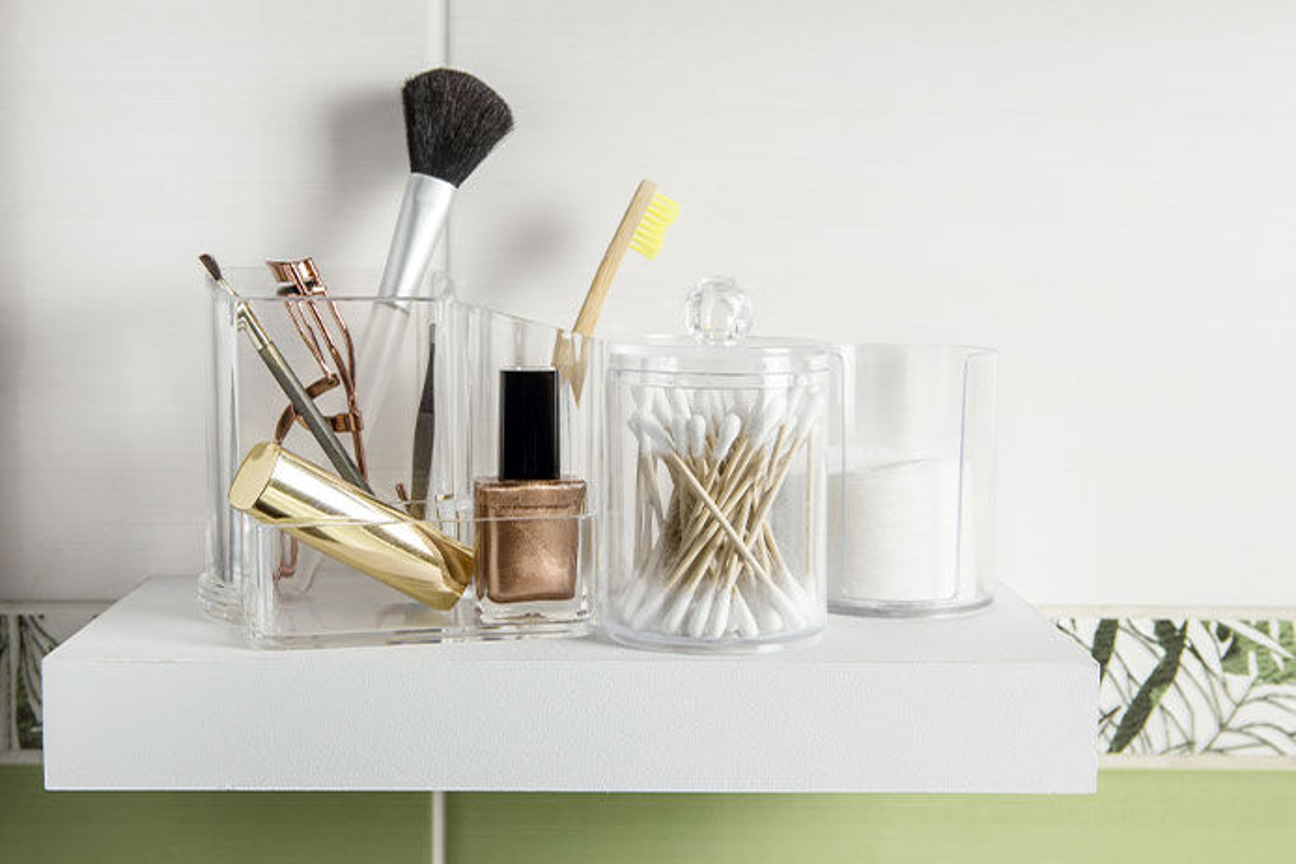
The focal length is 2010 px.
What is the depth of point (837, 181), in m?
0.69
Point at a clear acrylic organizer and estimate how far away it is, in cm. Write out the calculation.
Pixel: (393, 465)
Endpoints: (213, 353), (591, 588)
Apparent size = sqrt((591 - 213)**2 + (588 - 353)**2) = 445 px
True size ~ 13.5 cm
Depth = focal length * true size / apparent size = 2010 * 13.5 / 445 = 61.0 cm
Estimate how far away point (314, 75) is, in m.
0.68
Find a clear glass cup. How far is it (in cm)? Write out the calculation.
Pixel: (915, 480)
Endpoints: (906, 614), (923, 346)
Apparent size = sqrt((923 - 906)**2 + (614 - 346)**2) = 269 px
True size ~ 8.4 cm
Depth = focal length * true size / apparent size = 2010 * 8.4 / 269 = 62.8 cm
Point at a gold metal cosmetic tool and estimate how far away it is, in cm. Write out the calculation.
Pixel: (352, 527)
Endpoints: (239, 467), (467, 585)
Apparent size = sqrt((467 - 239)**2 + (585 - 467)**2) = 257 px
True size ~ 7.4 cm
Depth = focal length * true size / apparent size = 2010 * 7.4 / 257 = 57.9 cm
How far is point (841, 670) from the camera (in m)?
0.57
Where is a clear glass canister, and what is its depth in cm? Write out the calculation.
Pixel: (716, 486)
Endpoints: (704, 650), (723, 280)
Apparent size = sqrt((723 - 704)**2 + (650 - 280)**2) = 370 px
True size ~ 10.8 cm
Depth = focal length * true size / apparent size = 2010 * 10.8 / 370 = 58.7 cm
